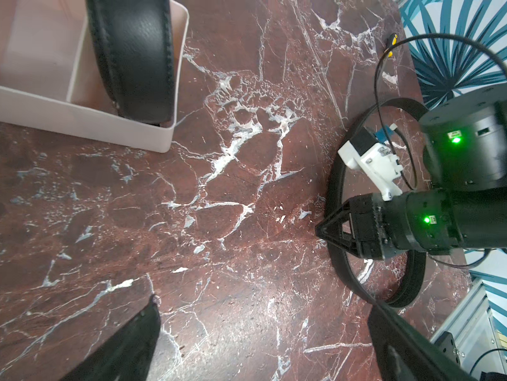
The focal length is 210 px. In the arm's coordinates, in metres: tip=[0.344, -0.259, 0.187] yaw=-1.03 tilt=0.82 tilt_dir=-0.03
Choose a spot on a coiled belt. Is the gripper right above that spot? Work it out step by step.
Coiled belt: at (132, 59)
Spot straight below the gripper: (191, 265)
Error right in the picture ≈ -0.064 m
Error up in the picture ≈ 0.123 m
Picture right, in the arm's axes = (cos(yaw), sin(yaw)) = (cos(-1.03), sin(-1.03)) = (0.515, -0.857)
Picture up, in the arm's axes = (-sin(yaw), cos(yaw)) = (0.857, 0.515)
Move = error right * picture right + error up * picture up = -0.064 * (0.515, -0.857) + 0.123 * (0.857, 0.515) = (0.072, 0.118) m
New position = tip + move = (0.344, -0.259) + (0.072, 0.118) = (0.416, -0.141) m
Distance to move = sqrt(0.072^2 + 0.118^2) = 0.138 m
Lined up (within 0.02 m)? 0.138 >= 0.02, so no
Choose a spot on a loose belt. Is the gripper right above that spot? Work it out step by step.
Loose belt: at (413, 284)
Spot straight below the gripper: (191, 265)
Error right in the picture ≈ 0.410 m
Error up in the picture ≈ -0.058 m
Picture right, in the arm's axes = (cos(yaw), sin(yaw)) = (cos(-1.03), sin(-1.03)) = (0.515, -0.857)
Picture up, in the arm's axes = (-sin(yaw), cos(yaw)) = (0.857, 0.515)
Move = error right * picture right + error up * picture up = 0.410 * (0.515, -0.857) + (-0.058) * (0.857, 0.515) = (0.161, -0.381) m
New position = tip + move = (0.344, -0.259) + (0.161, -0.381) = (0.505, -0.640) m
Distance to move = sqrt(0.161^2 + (-0.381)^2) = 0.414 m
Lined up (within 0.02 m)? 0.414 >= 0.02, so no
